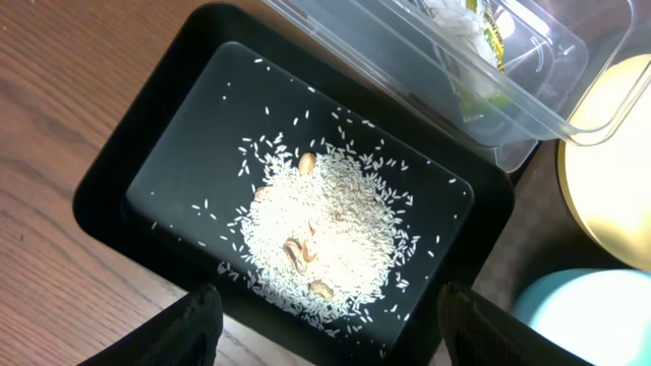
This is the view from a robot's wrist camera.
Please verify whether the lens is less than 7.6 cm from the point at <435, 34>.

No

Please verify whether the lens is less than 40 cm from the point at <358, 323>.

Yes

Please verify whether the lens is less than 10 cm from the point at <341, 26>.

No

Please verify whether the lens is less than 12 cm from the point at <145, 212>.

No

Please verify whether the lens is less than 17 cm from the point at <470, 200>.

No

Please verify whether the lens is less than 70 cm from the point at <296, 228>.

Yes

